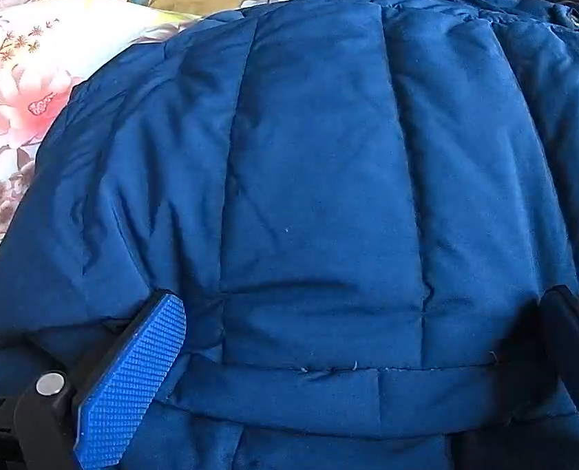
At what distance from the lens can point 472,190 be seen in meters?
0.115

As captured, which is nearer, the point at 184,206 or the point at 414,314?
the point at 414,314

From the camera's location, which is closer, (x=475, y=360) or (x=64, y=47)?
(x=475, y=360)

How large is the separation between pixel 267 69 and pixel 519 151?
0.326 ft

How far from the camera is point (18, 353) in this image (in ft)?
0.373

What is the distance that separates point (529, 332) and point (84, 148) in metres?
0.168

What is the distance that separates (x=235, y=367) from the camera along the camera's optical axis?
0.369ft

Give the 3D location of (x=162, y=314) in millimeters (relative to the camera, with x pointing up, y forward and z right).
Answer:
(-21, 108, -34)

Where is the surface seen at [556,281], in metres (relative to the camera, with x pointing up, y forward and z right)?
(-0.016, 0.103, 0.074)

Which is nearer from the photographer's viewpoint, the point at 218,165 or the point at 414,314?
the point at 414,314

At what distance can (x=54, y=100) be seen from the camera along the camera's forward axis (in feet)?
0.798

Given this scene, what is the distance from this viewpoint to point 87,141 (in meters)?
0.158

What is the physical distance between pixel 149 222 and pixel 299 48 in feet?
0.302

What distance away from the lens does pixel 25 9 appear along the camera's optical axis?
10.65 inches

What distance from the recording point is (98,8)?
0.956 ft

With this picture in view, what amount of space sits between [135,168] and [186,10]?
2.034 feet

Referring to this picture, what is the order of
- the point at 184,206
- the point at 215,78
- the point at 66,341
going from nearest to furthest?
the point at 66,341, the point at 184,206, the point at 215,78

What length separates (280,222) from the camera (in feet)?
0.401

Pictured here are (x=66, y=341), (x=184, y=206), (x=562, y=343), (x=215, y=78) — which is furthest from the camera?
(x=215, y=78)

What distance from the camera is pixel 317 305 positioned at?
4.37 inches

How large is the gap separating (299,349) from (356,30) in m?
0.130

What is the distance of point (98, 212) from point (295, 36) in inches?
4.27

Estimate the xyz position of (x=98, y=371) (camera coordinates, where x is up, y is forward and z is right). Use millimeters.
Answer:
(-31, 83, -42)
